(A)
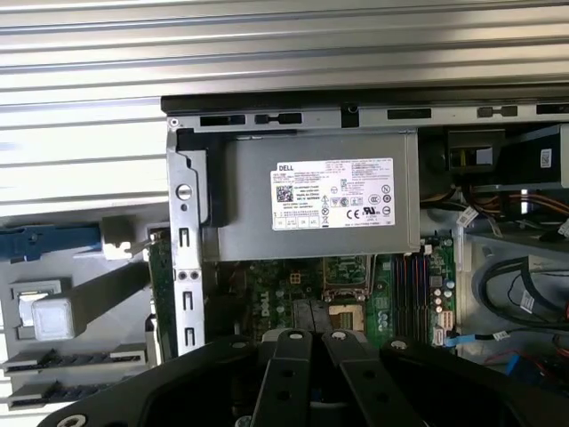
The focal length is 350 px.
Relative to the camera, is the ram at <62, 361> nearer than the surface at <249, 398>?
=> no
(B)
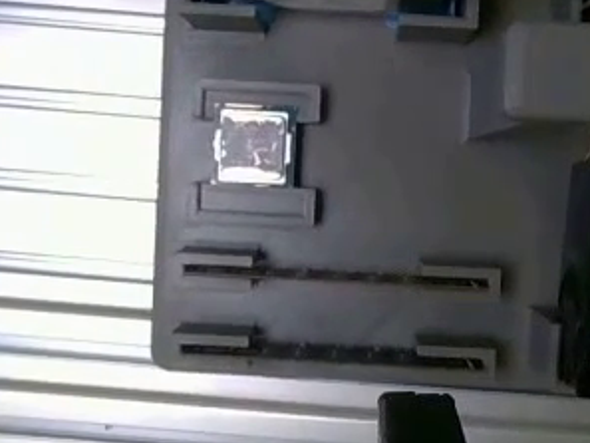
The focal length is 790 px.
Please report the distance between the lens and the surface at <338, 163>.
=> roughly 0.360 m
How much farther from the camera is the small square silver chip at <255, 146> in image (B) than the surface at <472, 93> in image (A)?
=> 0.142 m
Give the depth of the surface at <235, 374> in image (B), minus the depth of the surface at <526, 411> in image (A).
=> 0.299 m
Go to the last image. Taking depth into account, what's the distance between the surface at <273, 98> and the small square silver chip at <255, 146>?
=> roughly 0.023 m
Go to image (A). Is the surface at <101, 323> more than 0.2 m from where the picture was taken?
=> yes
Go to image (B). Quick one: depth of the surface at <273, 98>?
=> roughly 0.353 m
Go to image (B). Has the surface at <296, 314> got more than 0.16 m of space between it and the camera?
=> yes
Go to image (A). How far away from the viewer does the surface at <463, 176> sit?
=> roughly 0.331 m
